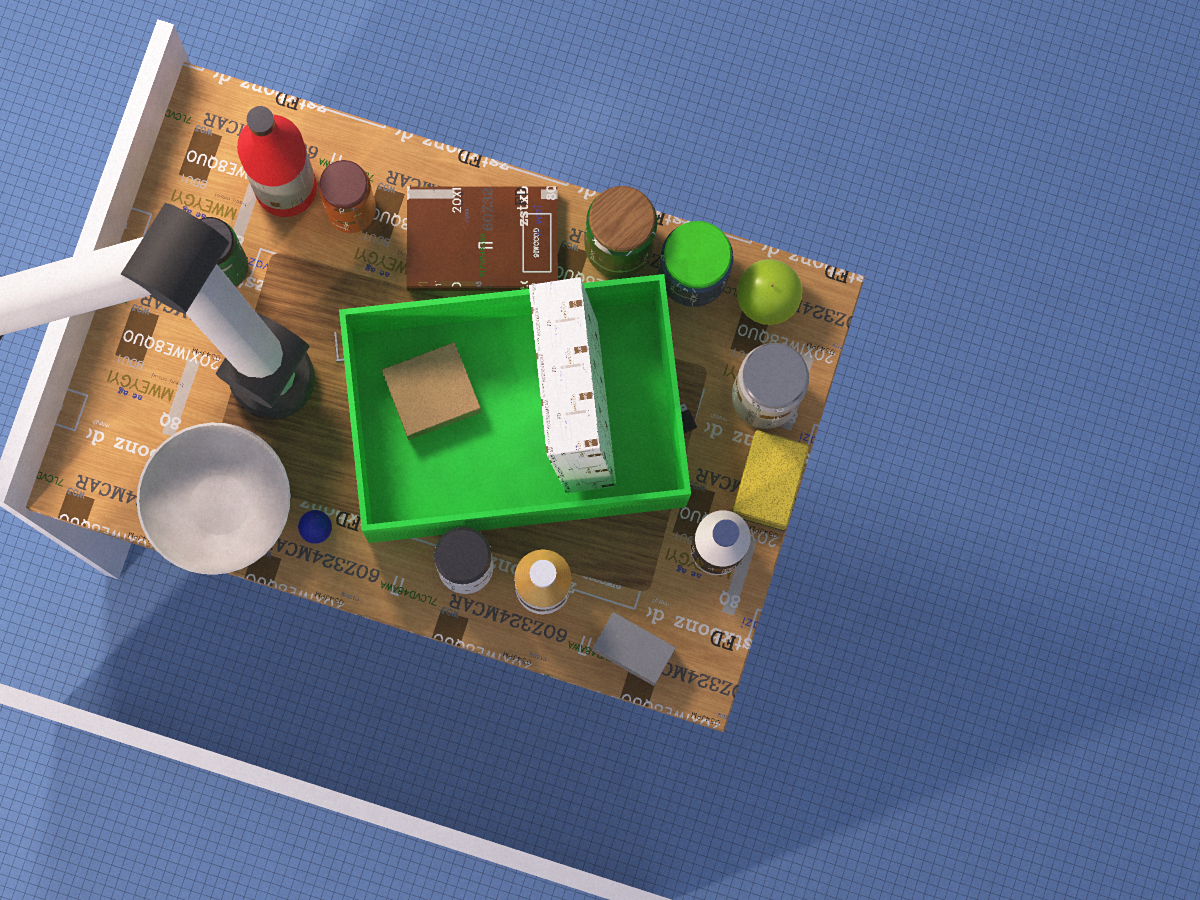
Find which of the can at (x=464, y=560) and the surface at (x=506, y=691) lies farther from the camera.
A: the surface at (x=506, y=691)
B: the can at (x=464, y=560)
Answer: A: the surface at (x=506, y=691)
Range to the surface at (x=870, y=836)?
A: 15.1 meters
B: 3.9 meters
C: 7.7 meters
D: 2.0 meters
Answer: B: 3.9 meters
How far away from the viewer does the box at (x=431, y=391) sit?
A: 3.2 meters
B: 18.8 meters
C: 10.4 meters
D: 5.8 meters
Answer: A: 3.2 meters
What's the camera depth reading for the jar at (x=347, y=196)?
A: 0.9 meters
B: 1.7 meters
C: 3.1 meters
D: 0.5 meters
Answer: C: 3.1 meters
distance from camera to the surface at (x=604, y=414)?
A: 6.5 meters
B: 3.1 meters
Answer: B: 3.1 meters
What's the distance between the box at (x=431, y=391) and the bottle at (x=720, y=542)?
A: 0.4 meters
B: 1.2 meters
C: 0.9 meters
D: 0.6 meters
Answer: A: 0.4 meters
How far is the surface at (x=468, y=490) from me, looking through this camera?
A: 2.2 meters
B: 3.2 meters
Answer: B: 3.2 meters
